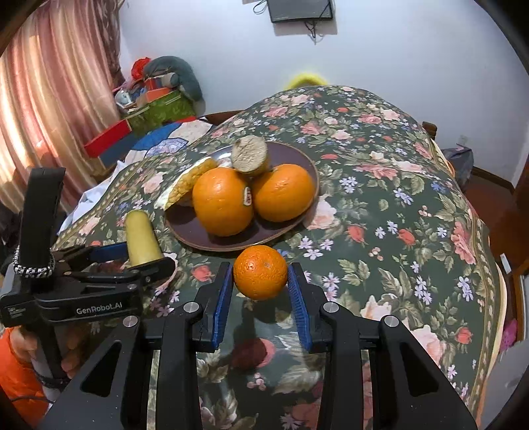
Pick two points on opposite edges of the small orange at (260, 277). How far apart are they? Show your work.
Real size ≈ 3.3 cm
Endpoints: (260, 245), (260, 300)
Apparent size = 300 − 245 = 55 px
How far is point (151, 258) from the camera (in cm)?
17.4
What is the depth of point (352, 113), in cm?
43.9
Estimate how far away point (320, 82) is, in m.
1.118
